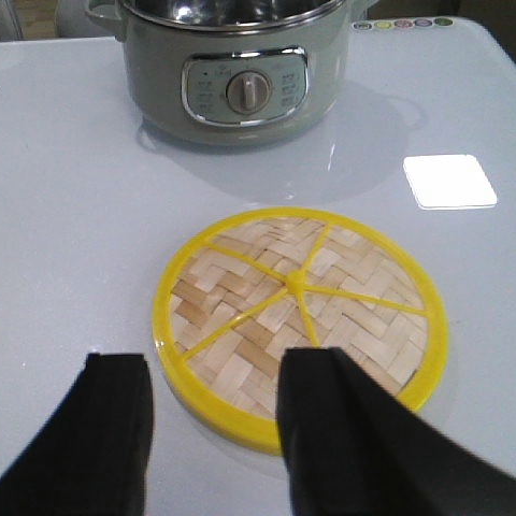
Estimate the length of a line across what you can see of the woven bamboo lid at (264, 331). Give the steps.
Actual size: about 21.9 cm
Endpoints: (162, 363), (429, 280)
Size in the image = sqrt((429 - 162)^2 + (363 - 280)^2) = 280 px
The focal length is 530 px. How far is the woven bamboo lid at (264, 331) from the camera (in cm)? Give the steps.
Depth = focal length * actual size / size in the image = 530 * 21.9 / 280 = 41.5 cm
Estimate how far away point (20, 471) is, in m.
0.073
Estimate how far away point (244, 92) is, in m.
0.492
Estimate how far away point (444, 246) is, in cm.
46.9
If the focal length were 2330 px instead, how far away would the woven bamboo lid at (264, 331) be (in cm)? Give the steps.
Depth = focal length * actual size / size in the image = 2330 * 21.9 / 280 = 182.2 cm
